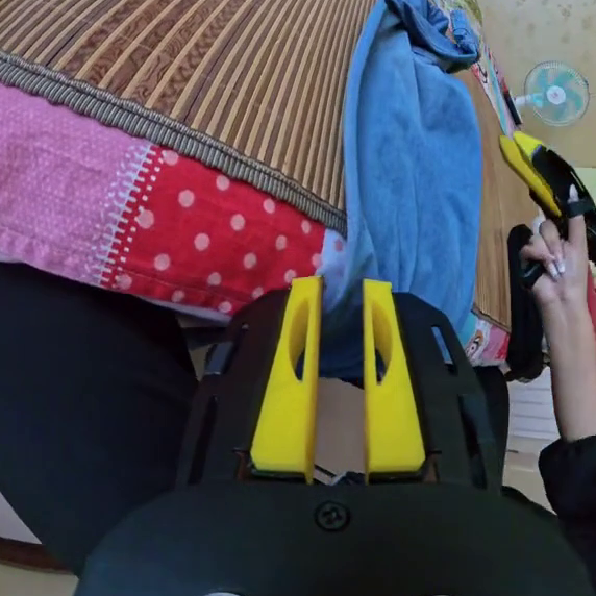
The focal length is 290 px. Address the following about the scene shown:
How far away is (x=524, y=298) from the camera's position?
53.9 centimetres

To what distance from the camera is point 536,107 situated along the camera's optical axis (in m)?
1.01

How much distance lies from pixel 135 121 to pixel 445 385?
16.3cm

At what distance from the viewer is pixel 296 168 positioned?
0.17m

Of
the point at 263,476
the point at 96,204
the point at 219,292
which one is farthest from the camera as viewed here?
the point at 219,292

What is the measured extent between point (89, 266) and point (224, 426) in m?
0.10

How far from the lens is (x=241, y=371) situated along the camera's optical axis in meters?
0.09

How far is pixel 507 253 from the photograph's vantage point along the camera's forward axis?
0.58 m

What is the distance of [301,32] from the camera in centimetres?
17.9

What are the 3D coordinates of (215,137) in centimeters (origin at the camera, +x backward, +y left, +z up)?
(-13.7, 4.5, 8.1)

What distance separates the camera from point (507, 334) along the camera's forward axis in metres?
0.54

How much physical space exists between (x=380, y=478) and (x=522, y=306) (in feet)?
2.26

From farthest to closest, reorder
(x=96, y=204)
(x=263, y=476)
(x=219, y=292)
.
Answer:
(x=219, y=292) → (x=96, y=204) → (x=263, y=476)

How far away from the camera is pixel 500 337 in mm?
496

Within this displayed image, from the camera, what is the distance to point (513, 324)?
553 millimetres

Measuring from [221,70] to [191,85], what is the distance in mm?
25

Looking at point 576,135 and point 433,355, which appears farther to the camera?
point 576,135

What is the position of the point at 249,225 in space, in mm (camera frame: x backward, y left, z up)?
(-153, 26, 38)

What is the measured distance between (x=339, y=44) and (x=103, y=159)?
231mm

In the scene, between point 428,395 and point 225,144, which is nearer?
point 428,395

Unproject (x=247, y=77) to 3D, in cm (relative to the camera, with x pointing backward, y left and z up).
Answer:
(-14.9, 3.5, 13.1)

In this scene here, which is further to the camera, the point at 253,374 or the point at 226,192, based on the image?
the point at 226,192
